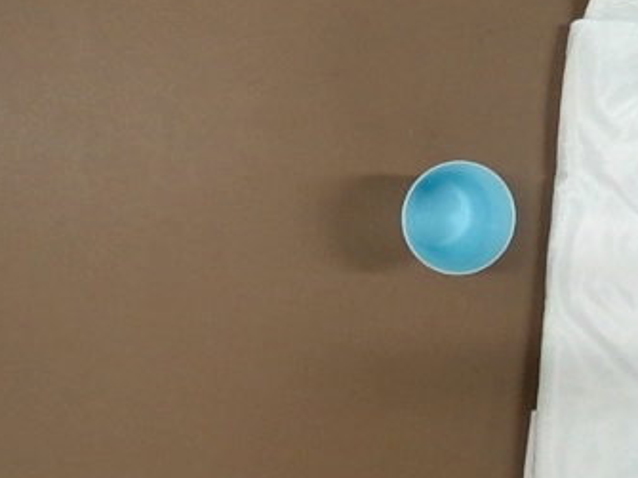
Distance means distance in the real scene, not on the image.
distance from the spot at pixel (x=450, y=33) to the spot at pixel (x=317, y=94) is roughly 4 inches
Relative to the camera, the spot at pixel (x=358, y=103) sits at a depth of 23 inches.
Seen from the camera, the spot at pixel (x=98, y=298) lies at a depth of 23 inches.
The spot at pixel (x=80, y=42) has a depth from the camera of 22 inches.
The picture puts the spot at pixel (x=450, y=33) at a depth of 23 inches.
